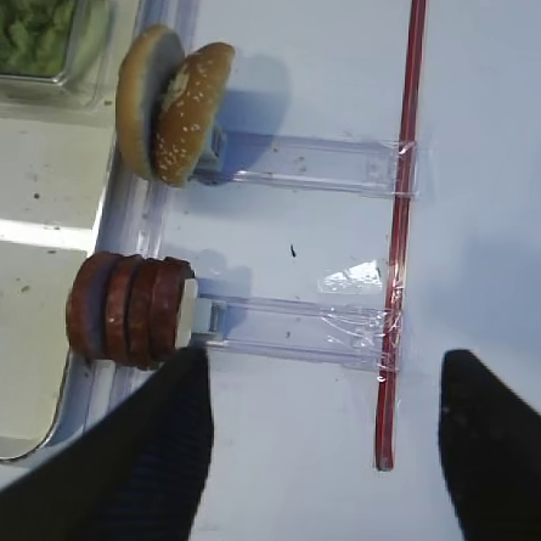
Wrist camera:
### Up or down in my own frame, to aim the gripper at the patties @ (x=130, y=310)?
Down

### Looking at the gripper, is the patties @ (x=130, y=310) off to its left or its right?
Left

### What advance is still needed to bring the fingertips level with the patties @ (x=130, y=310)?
19.0 centimetres

